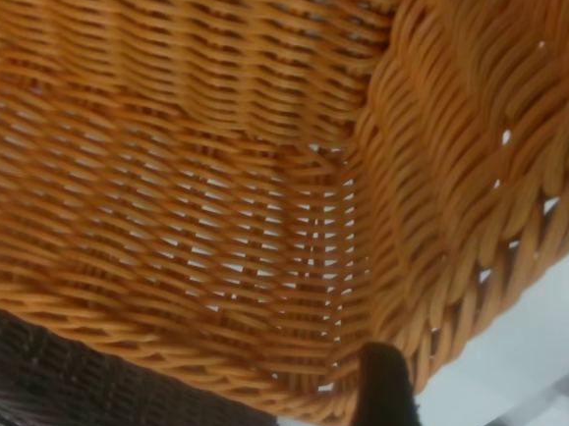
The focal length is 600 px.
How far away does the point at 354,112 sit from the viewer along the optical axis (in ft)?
0.76

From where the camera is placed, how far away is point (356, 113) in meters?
0.23

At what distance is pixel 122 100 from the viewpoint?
247mm

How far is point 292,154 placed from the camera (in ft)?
0.81

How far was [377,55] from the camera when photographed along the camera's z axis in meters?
0.21

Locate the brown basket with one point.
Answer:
[225,179]
